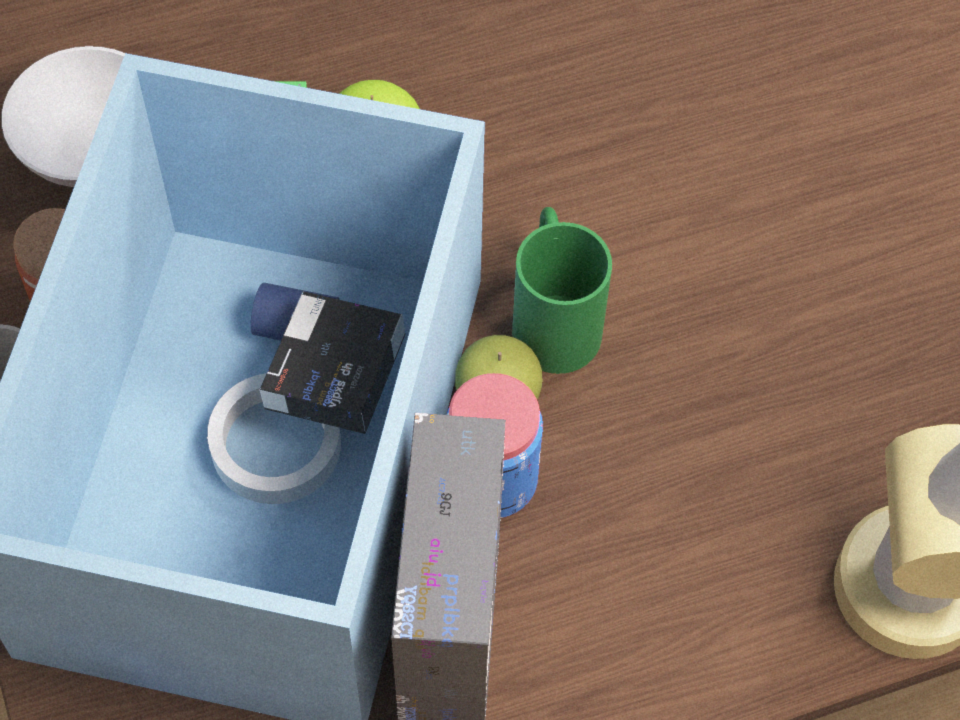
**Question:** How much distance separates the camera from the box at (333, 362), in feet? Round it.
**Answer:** approx. 5ft

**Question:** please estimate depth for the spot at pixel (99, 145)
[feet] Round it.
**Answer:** approx. 4ft

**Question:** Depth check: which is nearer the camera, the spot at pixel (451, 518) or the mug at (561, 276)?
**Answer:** the spot at pixel (451, 518)

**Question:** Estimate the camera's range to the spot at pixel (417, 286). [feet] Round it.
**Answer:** approx. 5ft

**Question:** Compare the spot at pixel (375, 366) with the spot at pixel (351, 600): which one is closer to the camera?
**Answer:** the spot at pixel (351, 600)

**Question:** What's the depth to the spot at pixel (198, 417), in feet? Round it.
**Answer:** approx. 5ft

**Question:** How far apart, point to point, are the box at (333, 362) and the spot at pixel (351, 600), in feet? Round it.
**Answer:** approx. 1ft

